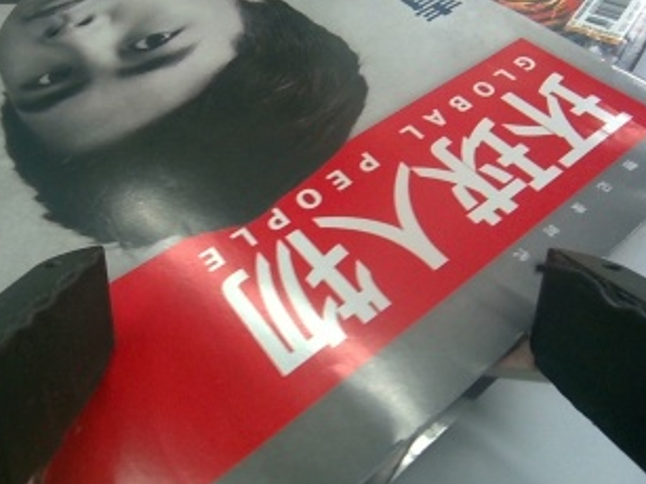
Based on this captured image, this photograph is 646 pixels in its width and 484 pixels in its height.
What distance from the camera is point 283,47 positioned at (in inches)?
6.29

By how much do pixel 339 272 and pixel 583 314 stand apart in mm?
45

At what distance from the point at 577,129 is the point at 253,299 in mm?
103

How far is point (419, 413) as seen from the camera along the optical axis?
8.6cm

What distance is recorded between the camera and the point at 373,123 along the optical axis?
0.13 metres

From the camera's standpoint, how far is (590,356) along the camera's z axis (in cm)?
8.3

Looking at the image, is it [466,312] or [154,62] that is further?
[154,62]

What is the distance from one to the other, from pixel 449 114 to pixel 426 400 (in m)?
0.09

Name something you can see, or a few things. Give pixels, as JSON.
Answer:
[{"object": "red band", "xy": [341, 293]}]

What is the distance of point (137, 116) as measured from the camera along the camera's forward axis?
135 millimetres

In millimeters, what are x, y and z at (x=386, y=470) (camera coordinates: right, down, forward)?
(11, 41, 83)

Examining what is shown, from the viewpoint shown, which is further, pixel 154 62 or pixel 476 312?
pixel 154 62

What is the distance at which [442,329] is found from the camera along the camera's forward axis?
0.309 ft

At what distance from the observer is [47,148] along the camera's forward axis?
126 millimetres

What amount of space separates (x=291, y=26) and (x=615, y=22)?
0.13 meters

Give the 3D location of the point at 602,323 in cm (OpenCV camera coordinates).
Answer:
(4.6, 1.3, 8.0)

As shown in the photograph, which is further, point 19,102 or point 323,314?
point 19,102

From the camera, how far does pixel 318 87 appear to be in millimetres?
144
